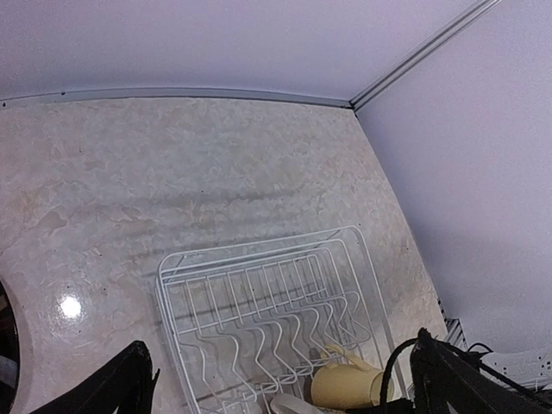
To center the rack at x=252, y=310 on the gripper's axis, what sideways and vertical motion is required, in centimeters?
left: 3.6, then down: 23.7

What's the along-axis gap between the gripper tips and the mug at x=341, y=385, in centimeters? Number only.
16.2

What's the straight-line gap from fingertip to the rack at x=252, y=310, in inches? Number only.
13.8

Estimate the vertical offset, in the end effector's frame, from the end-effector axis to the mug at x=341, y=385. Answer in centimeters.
down: 30.3

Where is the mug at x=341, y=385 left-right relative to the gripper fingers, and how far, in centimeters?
right: 9.1

